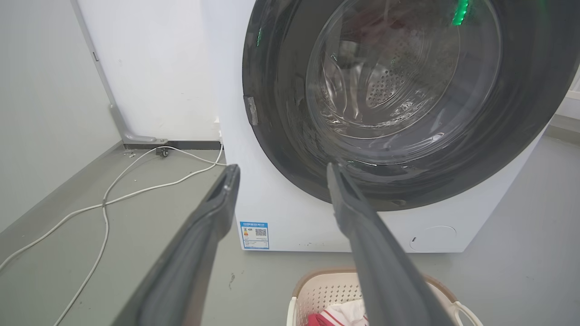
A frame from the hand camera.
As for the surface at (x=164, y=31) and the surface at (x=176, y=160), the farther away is the surface at (x=176, y=160).
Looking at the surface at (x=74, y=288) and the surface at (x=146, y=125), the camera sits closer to the surface at (x=74, y=288).
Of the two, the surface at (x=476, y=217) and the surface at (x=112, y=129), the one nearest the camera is the surface at (x=476, y=217).
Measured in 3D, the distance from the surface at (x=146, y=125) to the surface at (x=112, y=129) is 14 cm.
